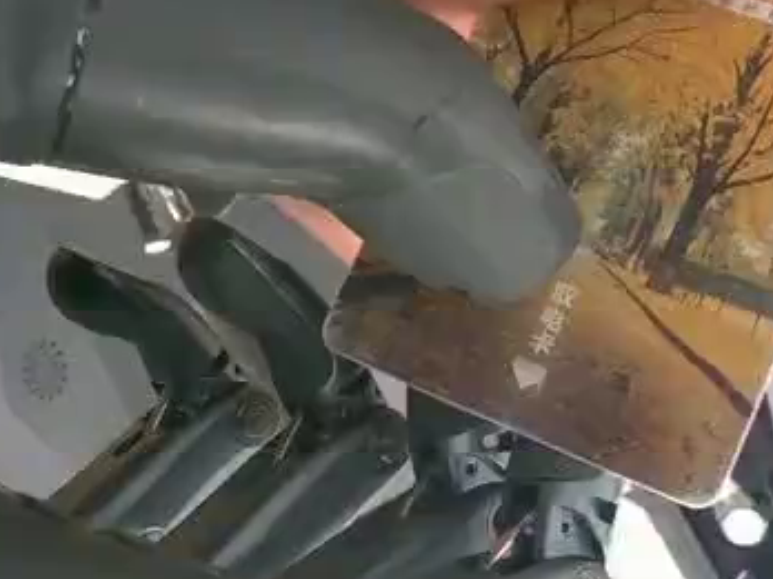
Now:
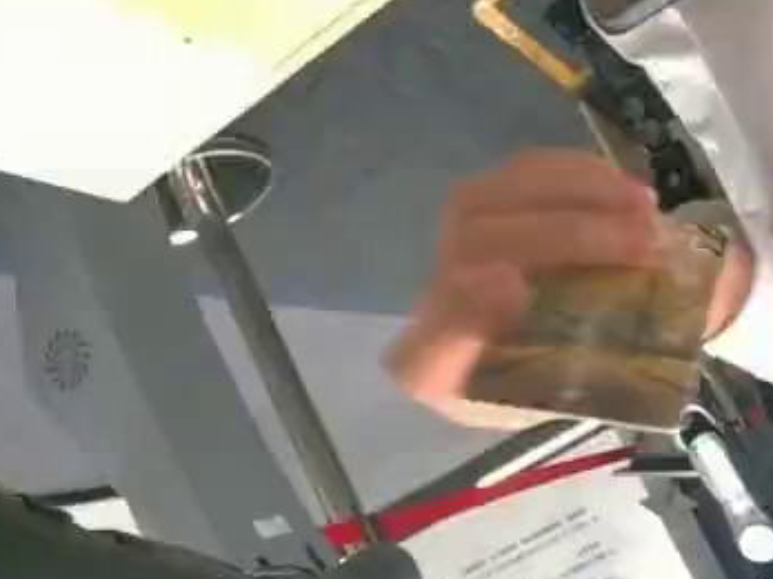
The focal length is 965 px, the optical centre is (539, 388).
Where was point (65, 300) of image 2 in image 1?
[40, 311]
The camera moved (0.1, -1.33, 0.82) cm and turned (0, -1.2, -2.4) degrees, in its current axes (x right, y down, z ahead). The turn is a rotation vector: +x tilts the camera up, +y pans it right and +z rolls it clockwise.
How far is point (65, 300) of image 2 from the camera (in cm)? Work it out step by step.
Same point in image 1: (40, 311)
Lens distortion: small
Corrected for the turn = (40, 311) rotated by (0, 1.2, 2.4) degrees = (69, 292)
Parallax in y = 292 - 300 = -8 px, too small to triangulate
Estimated depth: about 141.2 cm
